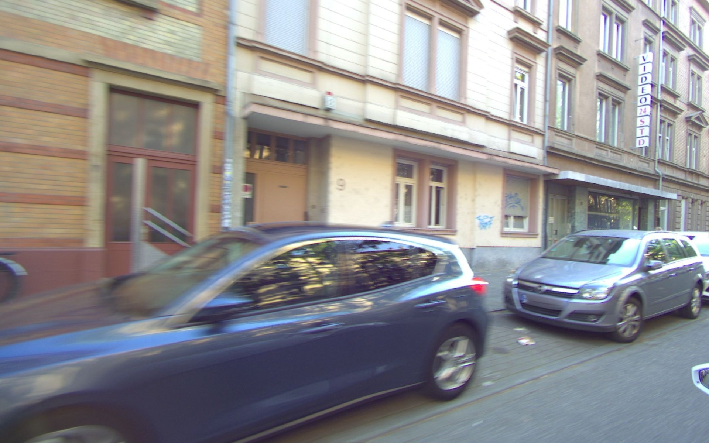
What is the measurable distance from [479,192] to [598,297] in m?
6.86

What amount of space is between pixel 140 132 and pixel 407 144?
240 inches

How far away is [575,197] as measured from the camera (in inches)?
570

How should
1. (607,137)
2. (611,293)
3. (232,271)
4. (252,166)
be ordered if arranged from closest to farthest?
(232,271)
(611,293)
(252,166)
(607,137)

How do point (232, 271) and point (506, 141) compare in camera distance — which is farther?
point (506, 141)

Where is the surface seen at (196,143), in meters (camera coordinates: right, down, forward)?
(-3.10, -1.50, 7.01)

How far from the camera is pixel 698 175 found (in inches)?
889

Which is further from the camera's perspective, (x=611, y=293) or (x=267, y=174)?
(x=267, y=174)

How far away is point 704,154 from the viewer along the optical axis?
23.2 m

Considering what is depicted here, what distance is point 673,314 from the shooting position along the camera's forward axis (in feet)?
21.1

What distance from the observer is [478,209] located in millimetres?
11364

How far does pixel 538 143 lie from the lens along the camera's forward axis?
43.1ft

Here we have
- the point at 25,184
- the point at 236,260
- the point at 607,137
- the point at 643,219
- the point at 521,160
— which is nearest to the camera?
the point at 236,260

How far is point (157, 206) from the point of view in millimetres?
6764

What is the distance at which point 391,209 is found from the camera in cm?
957

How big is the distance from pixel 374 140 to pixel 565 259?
17.4ft

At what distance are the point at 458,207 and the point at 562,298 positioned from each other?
6.29 meters

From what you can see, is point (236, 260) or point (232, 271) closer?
point (236, 260)

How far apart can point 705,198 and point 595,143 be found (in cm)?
1423

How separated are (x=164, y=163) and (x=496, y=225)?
963 centimetres

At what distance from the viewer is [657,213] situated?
2020 centimetres

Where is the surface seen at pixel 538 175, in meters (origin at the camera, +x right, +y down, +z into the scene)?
(6.50, -1.68, 13.06)

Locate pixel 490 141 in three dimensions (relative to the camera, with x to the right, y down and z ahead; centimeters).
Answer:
(426, -254, 1163)
